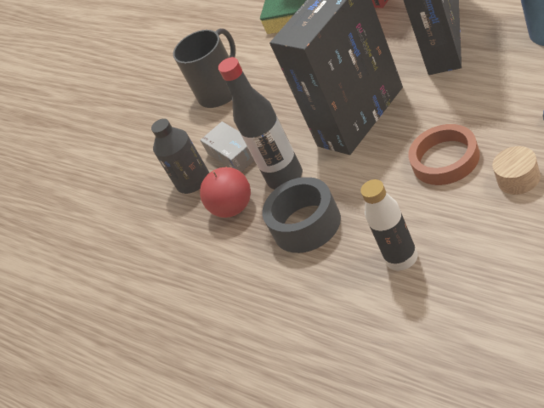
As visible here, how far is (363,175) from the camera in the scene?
1.522 metres

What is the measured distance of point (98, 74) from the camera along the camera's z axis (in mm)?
1975

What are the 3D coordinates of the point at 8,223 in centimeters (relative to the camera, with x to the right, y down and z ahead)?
(-45.5, 3.4, 175.6)

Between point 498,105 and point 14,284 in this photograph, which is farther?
point 14,284

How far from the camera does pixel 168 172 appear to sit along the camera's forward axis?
5.288ft

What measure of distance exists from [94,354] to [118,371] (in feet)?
0.193

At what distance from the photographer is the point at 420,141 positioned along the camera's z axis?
149.2cm

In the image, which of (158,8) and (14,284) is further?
(158,8)

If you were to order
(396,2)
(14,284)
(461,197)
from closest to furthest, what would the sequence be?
(461,197)
(14,284)
(396,2)

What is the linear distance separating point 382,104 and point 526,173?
0.306 m

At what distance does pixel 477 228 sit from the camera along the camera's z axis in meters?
1.375

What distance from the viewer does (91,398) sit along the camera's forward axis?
55.83 inches

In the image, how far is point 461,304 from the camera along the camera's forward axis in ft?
4.262

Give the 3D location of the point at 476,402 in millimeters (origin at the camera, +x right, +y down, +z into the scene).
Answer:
(240, 233, 1197)

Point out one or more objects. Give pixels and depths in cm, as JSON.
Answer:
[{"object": "cylinder", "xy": [516, 170], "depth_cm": 137.3}, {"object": "bottle", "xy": [260, 127], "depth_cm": 147.7}]

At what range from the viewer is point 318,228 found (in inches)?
56.45

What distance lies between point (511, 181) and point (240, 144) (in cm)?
45.3

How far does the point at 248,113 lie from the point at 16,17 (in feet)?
3.256
